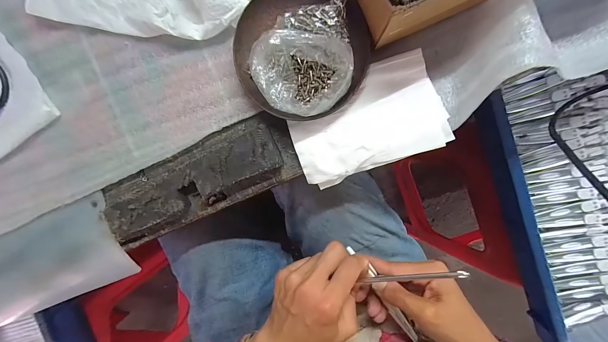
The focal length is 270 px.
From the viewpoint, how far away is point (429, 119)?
0.243 meters

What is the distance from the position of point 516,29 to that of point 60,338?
65.3 centimetres

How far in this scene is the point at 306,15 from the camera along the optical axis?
232 mm

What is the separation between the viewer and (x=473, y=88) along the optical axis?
0.745 feet

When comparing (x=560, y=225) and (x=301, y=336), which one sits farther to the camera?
(x=560, y=225)

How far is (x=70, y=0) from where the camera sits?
252 millimetres

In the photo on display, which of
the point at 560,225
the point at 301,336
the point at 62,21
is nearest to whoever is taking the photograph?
the point at 301,336

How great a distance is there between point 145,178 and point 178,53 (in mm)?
128

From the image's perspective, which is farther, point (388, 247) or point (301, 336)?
point (388, 247)

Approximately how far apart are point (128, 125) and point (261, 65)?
0.152m

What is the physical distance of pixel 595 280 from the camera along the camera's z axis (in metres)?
0.387

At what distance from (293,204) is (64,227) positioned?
0.238 m

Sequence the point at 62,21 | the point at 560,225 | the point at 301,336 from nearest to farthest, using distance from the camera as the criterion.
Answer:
1. the point at 301,336
2. the point at 62,21
3. the point at 560,225

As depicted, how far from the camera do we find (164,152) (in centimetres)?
26.5

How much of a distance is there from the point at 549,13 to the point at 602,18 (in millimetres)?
43

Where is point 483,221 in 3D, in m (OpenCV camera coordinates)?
(0.306, 0.086, 0.462)

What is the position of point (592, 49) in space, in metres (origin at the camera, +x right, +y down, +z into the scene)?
(0.248, -0.104, 0.232)

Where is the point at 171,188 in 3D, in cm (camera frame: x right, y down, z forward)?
(-12.4, 1.7, 25.3)

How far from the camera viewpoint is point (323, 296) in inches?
8.93

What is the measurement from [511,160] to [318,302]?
0.965 ft

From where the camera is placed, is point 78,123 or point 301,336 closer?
point 301,336

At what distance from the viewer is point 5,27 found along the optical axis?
0.864 feet

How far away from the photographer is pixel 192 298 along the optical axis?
1.096ft
